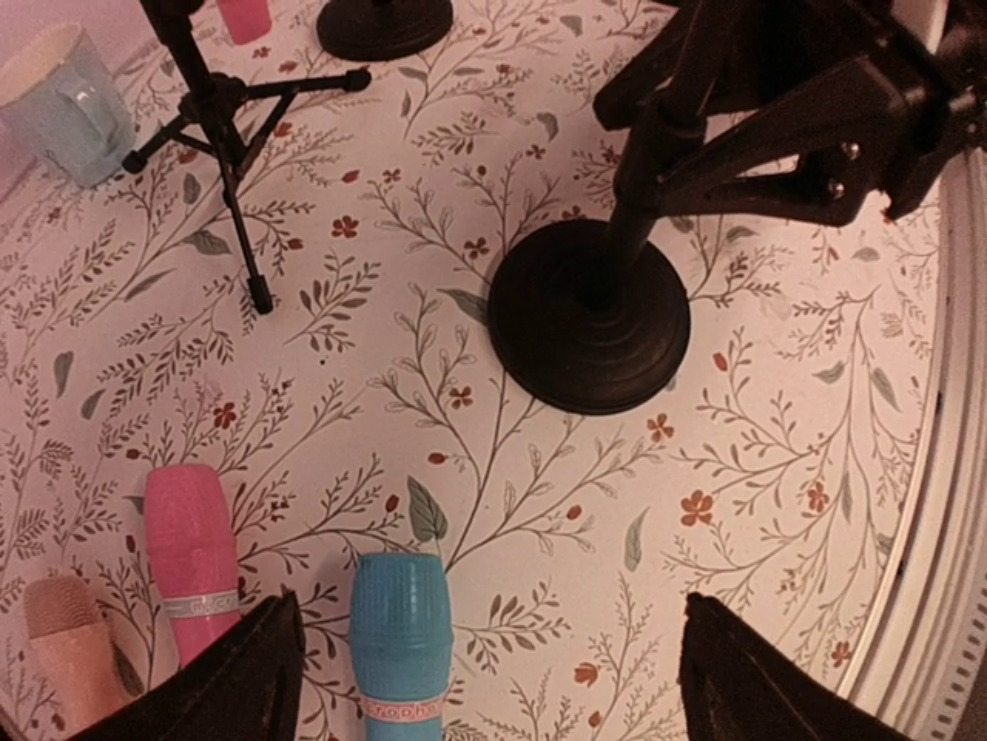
| L/R of the blue microphone @ [398, 613] w.r.t. gripper | Left. |
| Euclidean distance to the pink microphone @ [187, 513] from fingertips | 17.1 cm. |
| the black round-footed stand @ [358, 30] up/down from approach axis (gripper frame) | 17.2 cm up. |
| the black round-footed stand @ [358, 30] camera range | 34.3 cm. |
| fingertips to the blue microphone @ [398, 613] along approach axis | 6.8 cm. |
| the black round-footed stand @ [358, 30] side-to-side offset | 10.2 cm to the left. |
